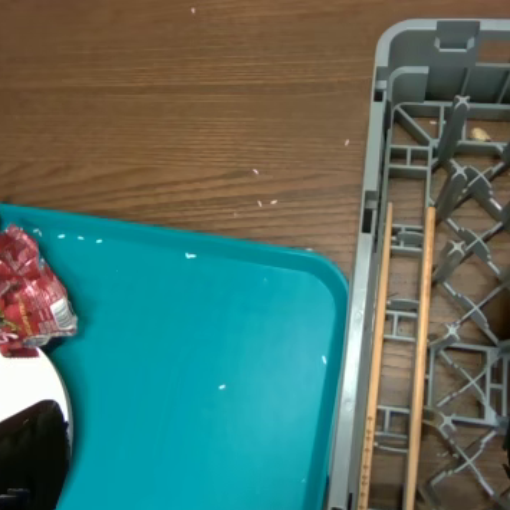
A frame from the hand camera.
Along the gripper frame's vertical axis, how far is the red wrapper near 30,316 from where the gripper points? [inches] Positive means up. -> -5.6
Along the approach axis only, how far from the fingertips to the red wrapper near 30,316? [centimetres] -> 26.8
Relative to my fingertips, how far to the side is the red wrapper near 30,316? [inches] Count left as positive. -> 8.8
